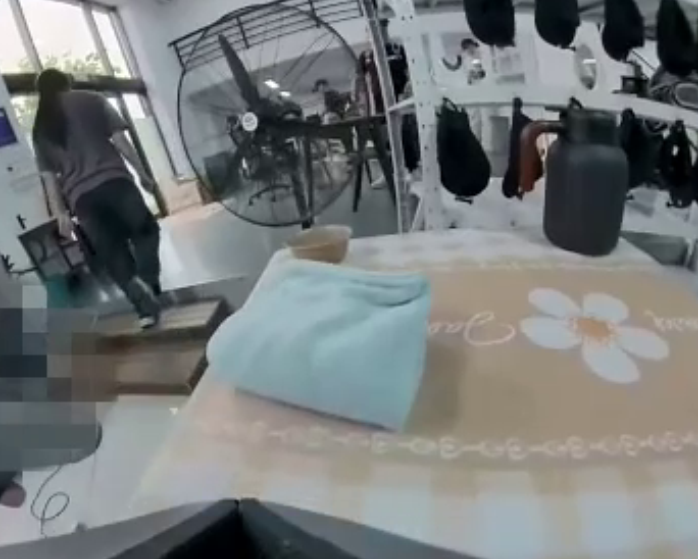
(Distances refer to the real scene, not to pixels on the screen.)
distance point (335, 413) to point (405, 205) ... 144.8 centimetres
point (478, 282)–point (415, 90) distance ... 69.1 centimetres
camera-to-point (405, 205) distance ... 158.1 centimetres
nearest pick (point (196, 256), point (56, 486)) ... point (56, 486)
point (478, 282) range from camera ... 44.6 centimetres
